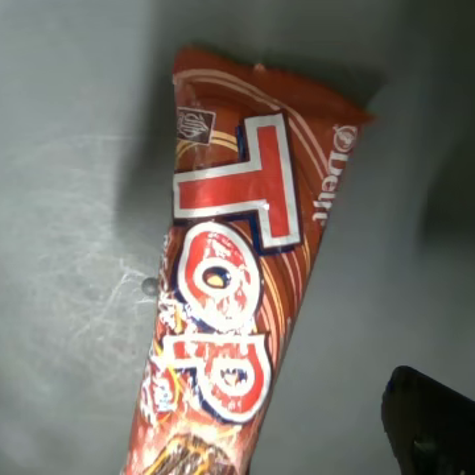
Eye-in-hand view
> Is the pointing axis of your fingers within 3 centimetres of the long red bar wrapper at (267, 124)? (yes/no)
No.
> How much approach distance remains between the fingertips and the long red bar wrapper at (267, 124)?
30 millimetres along the approach axis.
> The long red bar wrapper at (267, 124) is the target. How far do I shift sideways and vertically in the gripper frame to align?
Move the gripper 22 millimetres right and 52 millimetres up.
